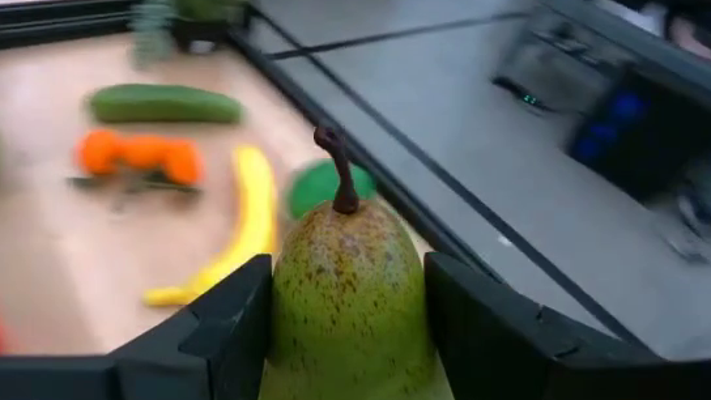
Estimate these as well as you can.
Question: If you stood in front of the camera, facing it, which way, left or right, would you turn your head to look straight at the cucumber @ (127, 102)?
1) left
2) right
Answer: 2

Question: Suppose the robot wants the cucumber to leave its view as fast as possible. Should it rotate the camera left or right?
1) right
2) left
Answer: 1

